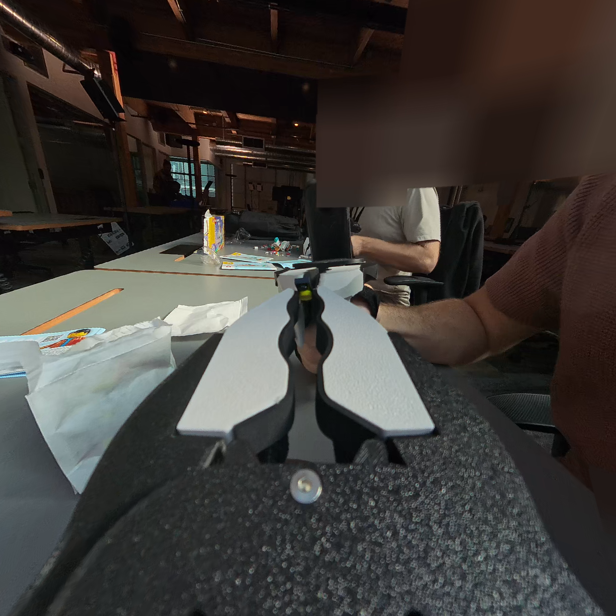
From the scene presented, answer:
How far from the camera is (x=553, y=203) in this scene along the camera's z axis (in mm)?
4002

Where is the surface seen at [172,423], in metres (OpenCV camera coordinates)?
(-0.034, 0.029, 0.065)

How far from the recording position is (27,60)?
12.587 feet

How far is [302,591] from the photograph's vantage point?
3.8cm

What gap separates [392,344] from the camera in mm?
90

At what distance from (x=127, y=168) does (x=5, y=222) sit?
333.5cm

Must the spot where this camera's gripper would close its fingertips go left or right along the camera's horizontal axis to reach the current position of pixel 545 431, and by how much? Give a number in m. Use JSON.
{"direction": "right", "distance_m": 0.395}

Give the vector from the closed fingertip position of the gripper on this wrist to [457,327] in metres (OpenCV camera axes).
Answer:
(0.219, 0.037, 0.232)

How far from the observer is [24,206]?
163.75 inches

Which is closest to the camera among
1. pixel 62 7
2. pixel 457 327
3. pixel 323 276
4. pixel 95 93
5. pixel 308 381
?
pixel 323 276

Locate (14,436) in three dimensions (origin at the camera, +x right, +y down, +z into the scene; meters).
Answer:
(-0.238, 0.104, 0.209)

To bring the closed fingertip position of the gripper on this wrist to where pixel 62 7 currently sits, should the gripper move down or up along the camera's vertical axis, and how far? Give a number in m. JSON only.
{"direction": "up", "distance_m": 4.039}

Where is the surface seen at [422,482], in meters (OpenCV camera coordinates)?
(0.022, 0.034, 0.050)

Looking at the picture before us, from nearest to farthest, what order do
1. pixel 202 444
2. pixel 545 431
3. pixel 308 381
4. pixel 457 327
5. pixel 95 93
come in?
pixel 202 444
pixel 308 381
pixel 457 327
pixel 545 431
pixel 95 93

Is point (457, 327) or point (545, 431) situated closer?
point (457, 327)

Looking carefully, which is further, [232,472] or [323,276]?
[323,276]

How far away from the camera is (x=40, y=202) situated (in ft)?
14.348

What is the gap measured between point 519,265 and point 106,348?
0.462 m

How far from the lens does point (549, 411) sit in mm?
451

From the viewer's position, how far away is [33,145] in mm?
4101

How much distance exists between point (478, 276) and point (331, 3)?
3.645 metres

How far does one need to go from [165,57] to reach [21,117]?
2.384 metres

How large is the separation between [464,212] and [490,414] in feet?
3.497

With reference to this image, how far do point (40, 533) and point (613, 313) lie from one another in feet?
1.427

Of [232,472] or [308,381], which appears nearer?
[232,472]

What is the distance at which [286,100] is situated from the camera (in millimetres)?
4375

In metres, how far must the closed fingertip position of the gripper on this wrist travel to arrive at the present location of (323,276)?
0.025
